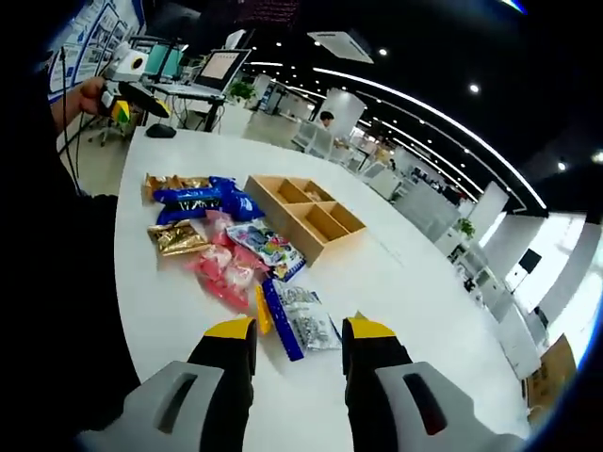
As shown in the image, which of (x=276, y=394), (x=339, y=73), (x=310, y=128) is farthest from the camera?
(x=339, y=73)

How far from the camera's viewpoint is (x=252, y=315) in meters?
0.20

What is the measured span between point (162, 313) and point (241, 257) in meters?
0.11

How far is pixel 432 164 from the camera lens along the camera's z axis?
4668 mm

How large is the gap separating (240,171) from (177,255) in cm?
31.9

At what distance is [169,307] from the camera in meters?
0.15

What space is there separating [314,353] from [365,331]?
13.4cm

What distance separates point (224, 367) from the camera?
5.8cm

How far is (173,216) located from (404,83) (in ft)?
14.63

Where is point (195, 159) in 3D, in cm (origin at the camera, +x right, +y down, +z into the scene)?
(-25.6, -17.0, 41.7)

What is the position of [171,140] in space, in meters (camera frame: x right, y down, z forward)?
(-0.370, -0.255, 0.445)

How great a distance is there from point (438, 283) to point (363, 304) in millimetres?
417

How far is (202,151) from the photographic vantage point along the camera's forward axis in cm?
47.5

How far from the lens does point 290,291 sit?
0.20 metres

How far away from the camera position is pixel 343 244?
1.248 ft

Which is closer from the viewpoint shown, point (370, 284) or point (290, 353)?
point (290, 353)

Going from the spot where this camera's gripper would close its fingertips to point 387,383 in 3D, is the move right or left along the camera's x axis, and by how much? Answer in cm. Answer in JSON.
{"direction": "right", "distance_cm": 1.8}

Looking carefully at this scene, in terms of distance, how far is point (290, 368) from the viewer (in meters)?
0.16

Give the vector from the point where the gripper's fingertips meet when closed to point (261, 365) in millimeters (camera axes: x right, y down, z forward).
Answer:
(-48, 75, 25)

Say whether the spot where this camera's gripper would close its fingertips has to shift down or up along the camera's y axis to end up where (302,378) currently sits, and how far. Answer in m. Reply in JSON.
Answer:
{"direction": "down", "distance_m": 0.095}

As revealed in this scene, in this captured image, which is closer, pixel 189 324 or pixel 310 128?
pixel 189 324

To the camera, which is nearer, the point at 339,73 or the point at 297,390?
the point at 297,390

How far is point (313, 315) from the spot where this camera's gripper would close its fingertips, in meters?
0.06

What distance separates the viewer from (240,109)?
5.715 feet

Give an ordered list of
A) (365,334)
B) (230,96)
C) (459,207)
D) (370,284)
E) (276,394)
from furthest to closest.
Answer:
(459,207) > (230,96) > (370,284) > (276,394) > (365,334)

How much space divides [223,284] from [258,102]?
5871mm

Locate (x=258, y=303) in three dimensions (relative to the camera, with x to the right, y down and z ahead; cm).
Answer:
(-4.1, 7.5, 18.5)
